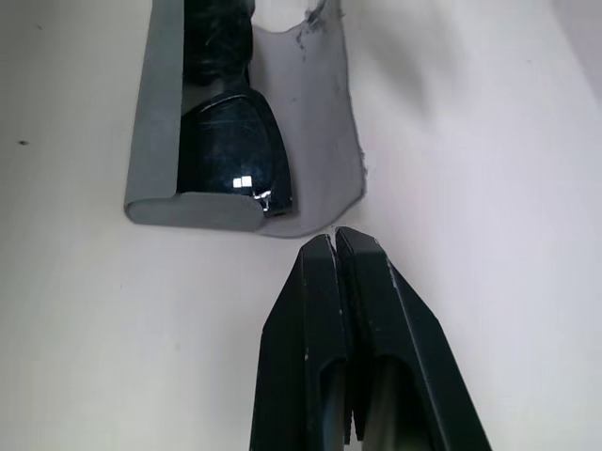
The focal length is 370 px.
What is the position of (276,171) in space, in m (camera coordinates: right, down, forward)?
(-0.010, -0.026, 0.179)

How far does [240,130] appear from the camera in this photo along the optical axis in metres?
0.180

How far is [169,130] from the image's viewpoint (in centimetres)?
16.0

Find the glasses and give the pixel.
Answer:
(230,149)

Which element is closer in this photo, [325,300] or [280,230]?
[325,300]

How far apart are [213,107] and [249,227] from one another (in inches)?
2.44

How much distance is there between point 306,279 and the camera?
7.1 cm

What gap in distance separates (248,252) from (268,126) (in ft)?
0.209

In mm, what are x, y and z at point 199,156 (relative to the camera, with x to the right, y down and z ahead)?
(-44, -32, 170)

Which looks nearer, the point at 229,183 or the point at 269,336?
the point at 269,336

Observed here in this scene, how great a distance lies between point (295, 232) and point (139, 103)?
9.6 centimetres

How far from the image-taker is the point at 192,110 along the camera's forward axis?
18.0cm

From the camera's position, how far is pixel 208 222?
6.72 inches

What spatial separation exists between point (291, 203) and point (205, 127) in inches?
2.15

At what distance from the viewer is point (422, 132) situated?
268 millimetres

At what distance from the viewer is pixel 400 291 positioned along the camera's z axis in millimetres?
68

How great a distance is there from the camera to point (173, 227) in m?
0.169
